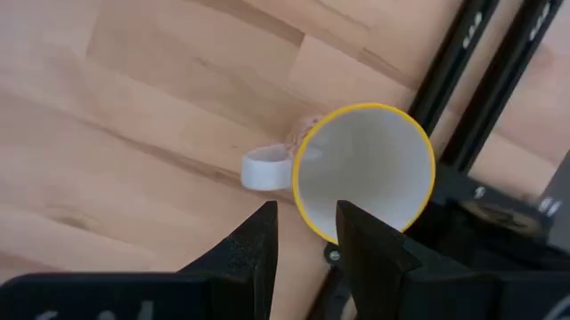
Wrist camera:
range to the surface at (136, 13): 9.0in
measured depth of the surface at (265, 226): 3.2in
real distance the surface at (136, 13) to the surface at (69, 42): 2.2in
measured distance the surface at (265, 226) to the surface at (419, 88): 9.7in
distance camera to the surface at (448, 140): 10.8in
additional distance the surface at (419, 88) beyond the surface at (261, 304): 7.8in
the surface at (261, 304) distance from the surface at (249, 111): 7.9in
